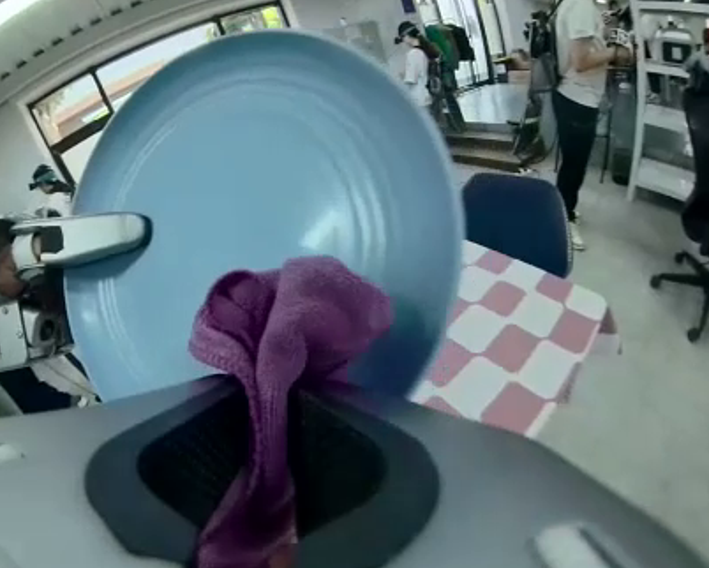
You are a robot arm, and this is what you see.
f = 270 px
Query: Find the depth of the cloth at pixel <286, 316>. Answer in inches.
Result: 3
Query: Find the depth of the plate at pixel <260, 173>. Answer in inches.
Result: 5
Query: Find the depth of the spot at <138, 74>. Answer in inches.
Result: 75
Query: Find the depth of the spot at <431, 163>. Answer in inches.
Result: 4
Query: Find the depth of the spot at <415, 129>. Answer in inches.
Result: 4
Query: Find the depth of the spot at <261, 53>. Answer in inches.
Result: 4
